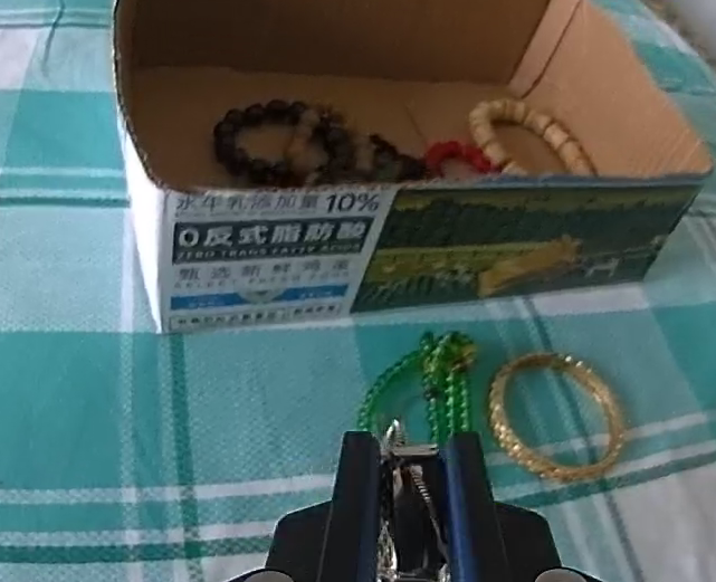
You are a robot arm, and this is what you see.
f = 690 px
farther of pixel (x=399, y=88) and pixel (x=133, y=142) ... pixel (x=399, y=88)
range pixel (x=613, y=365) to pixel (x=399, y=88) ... 9.2 inches
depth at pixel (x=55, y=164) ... 13.1 inches
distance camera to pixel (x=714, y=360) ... 14.0 inches
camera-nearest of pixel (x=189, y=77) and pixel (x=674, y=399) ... pixel (x=674, y=399)
